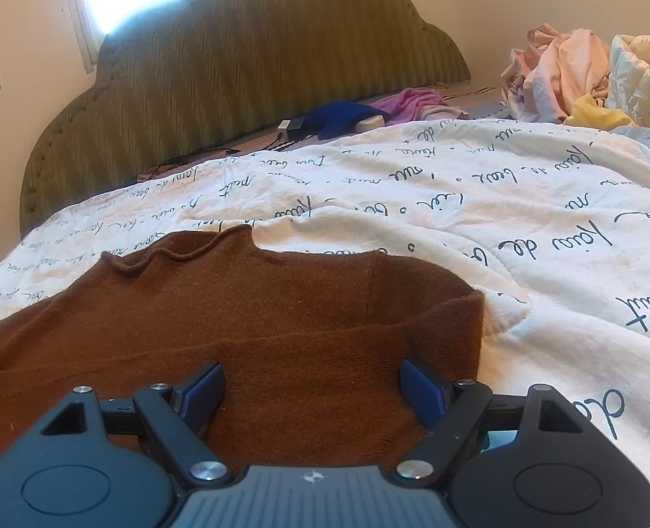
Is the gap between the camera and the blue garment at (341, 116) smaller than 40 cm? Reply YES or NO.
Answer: NO.
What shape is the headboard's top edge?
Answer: Curved, with stepped corners
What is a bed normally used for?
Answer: It is normally used for sleeping or resting.
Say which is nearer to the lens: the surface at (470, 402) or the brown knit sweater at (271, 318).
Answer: surface at (470, 402)
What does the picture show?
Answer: A brown garment lies on a bed with a white, script-patterned cover, with more fabric piled near the headboard and a gripper in the foreground.
